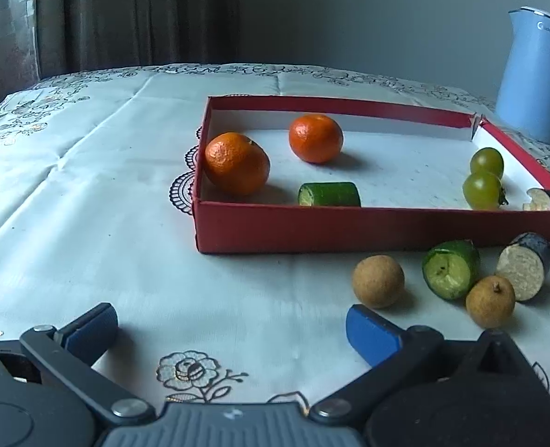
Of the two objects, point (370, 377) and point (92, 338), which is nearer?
point (370, 377)

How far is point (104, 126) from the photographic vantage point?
1.098 ft

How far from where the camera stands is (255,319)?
156mm

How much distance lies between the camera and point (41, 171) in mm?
253

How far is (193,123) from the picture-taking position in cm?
35.0

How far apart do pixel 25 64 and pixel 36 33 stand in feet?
0.246

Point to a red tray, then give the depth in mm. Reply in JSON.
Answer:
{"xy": [289, 231], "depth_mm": 184}

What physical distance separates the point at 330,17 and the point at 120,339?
125.9cm

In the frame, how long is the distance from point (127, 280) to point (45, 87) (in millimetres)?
527

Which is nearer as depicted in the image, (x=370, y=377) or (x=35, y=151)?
(x=370, y=377)

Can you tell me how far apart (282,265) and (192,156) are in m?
0.147

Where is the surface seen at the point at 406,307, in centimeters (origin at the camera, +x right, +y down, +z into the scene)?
(6.9, 4.3, 16.8)

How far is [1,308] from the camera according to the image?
0.135m

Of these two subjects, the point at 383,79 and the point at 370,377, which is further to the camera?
the point at 383,79

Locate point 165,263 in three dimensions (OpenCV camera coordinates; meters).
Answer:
(-0.059, 0.022, 0.181)

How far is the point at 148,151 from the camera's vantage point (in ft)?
0.945

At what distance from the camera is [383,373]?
2.94 inches

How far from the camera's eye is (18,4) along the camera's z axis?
482mm

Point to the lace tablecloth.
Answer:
(56, 208)
